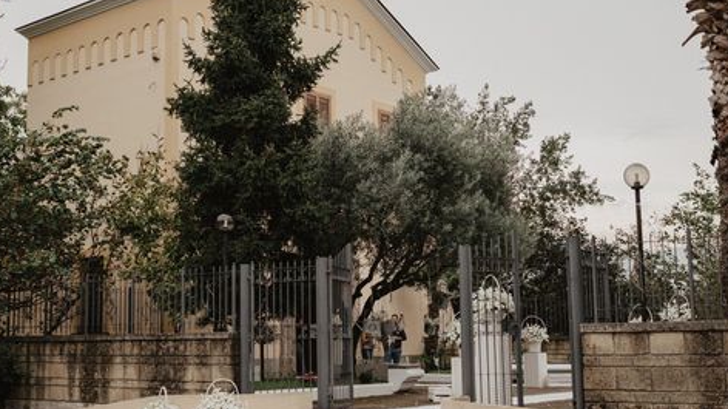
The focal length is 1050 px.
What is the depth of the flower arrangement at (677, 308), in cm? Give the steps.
Opposite edges: (658, 313), (692, 313)
Physical size ≈ 35.1 cm
Size in the image = 692 - 658 = 34 px
Distance = focal length · physical size / size in the image = 1050 · 35.1 / 34 = 1084.0 cm
